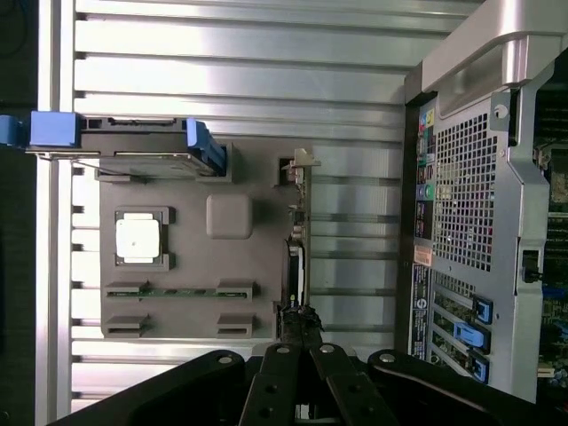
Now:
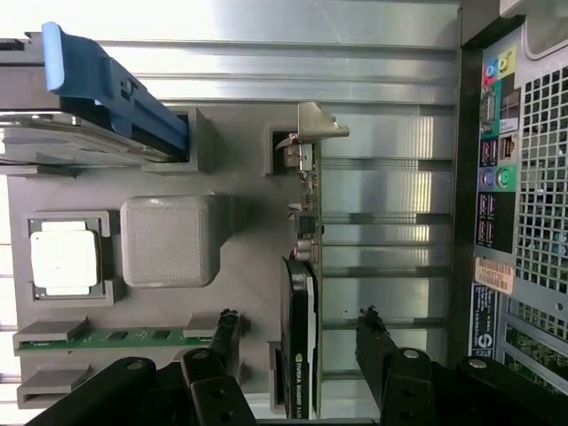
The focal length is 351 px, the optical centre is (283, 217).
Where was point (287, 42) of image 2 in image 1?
[290, 97]
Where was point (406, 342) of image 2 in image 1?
[369, 307]
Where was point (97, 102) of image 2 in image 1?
[201, 148]
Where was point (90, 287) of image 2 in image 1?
[154, 258]
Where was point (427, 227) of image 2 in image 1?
[384, 225]
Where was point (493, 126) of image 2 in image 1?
[423, 157]
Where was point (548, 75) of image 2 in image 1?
[450, 129]
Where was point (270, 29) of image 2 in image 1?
[279, 89]
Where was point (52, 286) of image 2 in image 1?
[128, 256]
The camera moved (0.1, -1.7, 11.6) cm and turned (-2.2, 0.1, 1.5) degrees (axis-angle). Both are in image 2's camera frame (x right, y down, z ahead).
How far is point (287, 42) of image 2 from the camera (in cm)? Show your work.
Match in image 1: (290, 97)
Lens distortion: small
With the camera's turn undone = (290, 97) rotated by (2.2, -0.1, -1.5) degrees = (286, 82)
Shift in y = 82 - 42 = 40 px
Pixels from centre = 82 - 217 = -135 px
Depth = (focal length × move down - pixels from centre × move ahead) / shift = (351 × (-1.7) - (-135) × 11.6) / 40 = (-596.7 - (-1566)) / 40 = 969.3 / 40 = 24.2 cm
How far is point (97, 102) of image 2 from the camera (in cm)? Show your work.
Match in image 1: (201, 148)
Lens distortion: small
With the camera's turn undone = (201, 148) rotated by (2.2, -0.1, -1.5) degrees = (198, 136)
Shift in x = 198 - 97 = 101 px
Pixels from centre = 198 - 283 = -85 px
Depth = (focal length × move right - pixels from centre × move ahead) / shift = (351 × 0.1 - (-85) × 11.6) / 101 = (35.1 - (-986)) / 101 = 1021.1 / 101 = 10.1 cm
